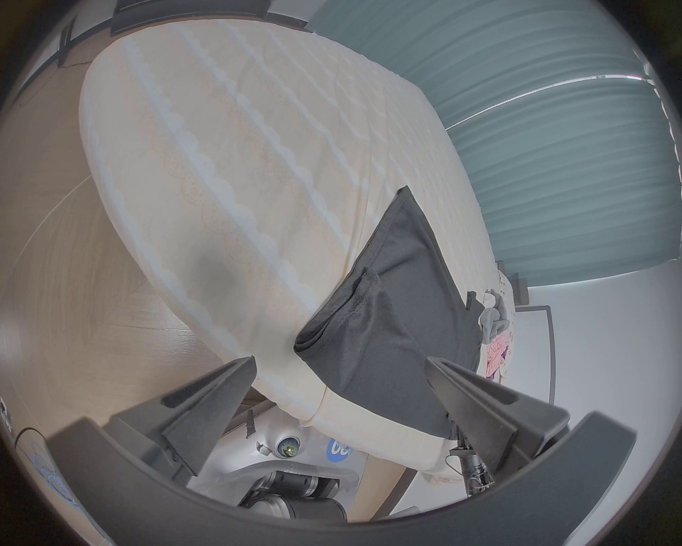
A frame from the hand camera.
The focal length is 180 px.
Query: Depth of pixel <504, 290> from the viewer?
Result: About 117.5 centimetres.
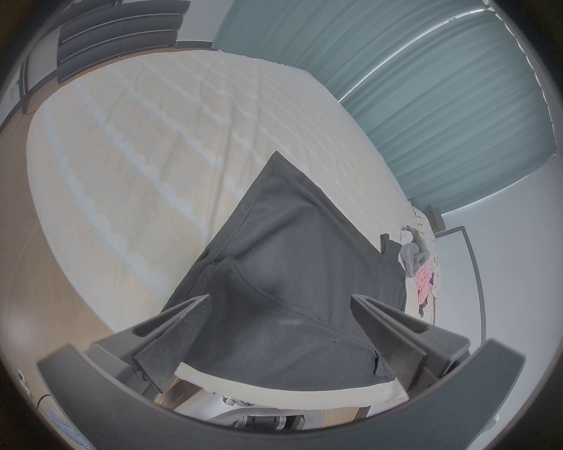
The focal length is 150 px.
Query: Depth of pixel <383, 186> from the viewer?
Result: About 68.8 centimetres.
